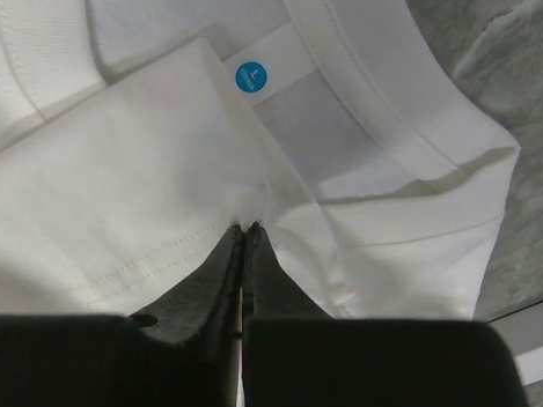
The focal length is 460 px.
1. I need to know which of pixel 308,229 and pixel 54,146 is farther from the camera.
Pixel 308,229.
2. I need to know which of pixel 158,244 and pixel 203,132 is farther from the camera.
Pixel 158,244.
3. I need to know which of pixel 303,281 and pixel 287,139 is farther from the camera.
Pixel 303,281.
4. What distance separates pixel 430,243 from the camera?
17.2 centimetres.
